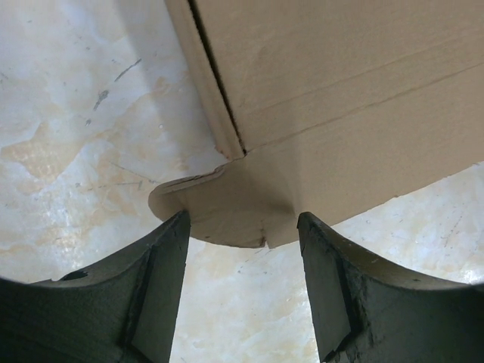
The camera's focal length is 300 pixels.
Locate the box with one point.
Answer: (340, 99)
